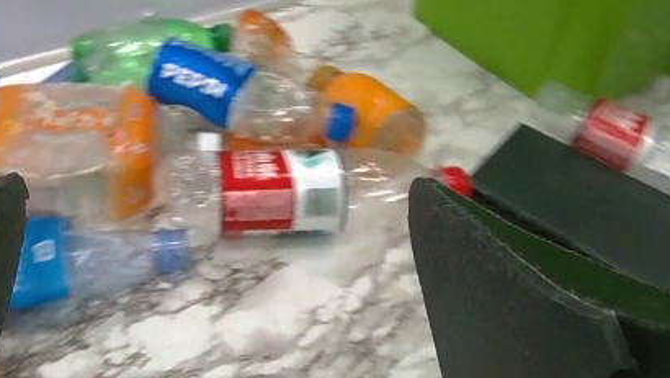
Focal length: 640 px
If the robot picked up the bottle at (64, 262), which horizontal direction would it need to carry it to reach the blue label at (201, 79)?
right

Is the blue label too wide for the fingers, given they open to 5in? Write 1 for yes and 0 for no.
0

Compared to the bottle, is the blue label down or up on screen?
up

